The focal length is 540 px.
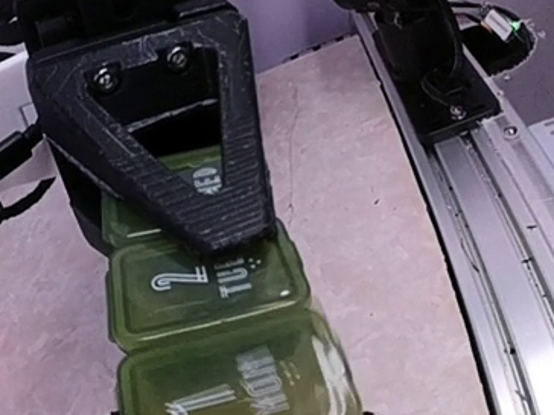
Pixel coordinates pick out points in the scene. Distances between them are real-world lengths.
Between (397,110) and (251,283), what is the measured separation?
370 millimetres

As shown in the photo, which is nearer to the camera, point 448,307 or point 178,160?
point 178,160

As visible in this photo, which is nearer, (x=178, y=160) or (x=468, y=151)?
(x=178, y=160)

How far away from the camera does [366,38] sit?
0.558 metres

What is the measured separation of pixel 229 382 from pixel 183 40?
96 mm

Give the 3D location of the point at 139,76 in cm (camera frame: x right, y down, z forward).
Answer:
(-3.8, -3.6, 14.2)

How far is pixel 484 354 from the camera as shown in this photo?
26.5 cm

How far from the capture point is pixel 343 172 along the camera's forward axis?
1.377 feet

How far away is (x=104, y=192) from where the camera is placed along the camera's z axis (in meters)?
0.128

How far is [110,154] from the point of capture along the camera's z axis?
123 mm

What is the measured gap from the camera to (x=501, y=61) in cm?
42.8

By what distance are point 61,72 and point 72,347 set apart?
32.1cm

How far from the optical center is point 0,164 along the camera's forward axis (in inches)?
6.22

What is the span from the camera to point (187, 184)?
0.119 m

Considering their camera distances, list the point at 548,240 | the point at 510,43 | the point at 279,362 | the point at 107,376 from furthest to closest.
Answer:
the point at 510,43, the point at 107,376, the point at 548,240, the point at 279,362

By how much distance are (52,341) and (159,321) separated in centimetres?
36.5

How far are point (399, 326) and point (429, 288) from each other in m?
0.030

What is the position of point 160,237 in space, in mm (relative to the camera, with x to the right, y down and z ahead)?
(-26, 7, 117)

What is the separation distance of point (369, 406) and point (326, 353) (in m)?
0.201

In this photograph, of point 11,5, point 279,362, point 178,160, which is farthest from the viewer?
point 11,5

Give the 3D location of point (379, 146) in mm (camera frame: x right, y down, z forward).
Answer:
(82, -48, 424)

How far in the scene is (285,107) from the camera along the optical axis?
1.726ft

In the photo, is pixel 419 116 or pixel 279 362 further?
pixel 419 116
